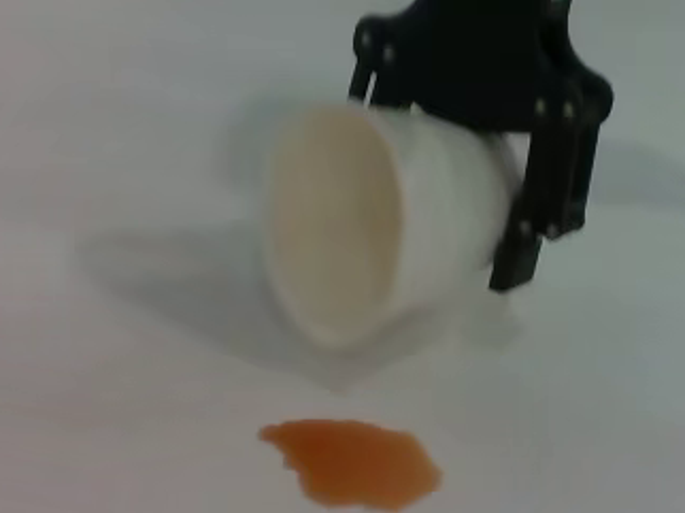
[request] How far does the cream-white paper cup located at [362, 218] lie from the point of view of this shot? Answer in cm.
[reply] About 41.6 centimeters.
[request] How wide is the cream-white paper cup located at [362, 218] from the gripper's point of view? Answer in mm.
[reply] About 79 millimeters.
